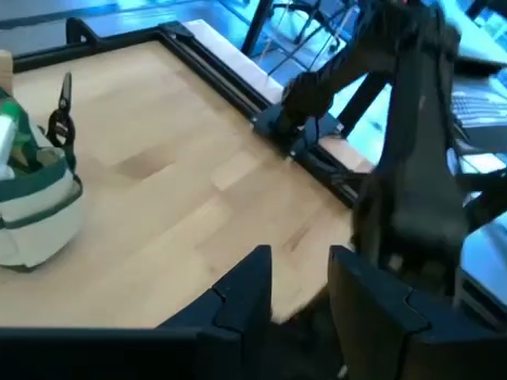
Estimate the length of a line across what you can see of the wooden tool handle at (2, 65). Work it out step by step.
Actual size ≈ 4.2 cm
Opposite edges: (2, 50), (2, 88)
Size in the image = 88 - 50 = 38 px
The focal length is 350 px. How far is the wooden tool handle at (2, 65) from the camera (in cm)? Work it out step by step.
Depth = focal length · actual size / size in the image = 350 · 4.2 / 38 = 38.7 cm
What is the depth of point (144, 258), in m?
0.49
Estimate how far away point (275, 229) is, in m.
0.61
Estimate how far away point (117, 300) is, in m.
0.45
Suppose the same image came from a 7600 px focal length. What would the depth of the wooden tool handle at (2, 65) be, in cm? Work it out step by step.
Depth = focal length · actual size / size in the image = 7600 · 4.2 / 38 = 840.0 cm
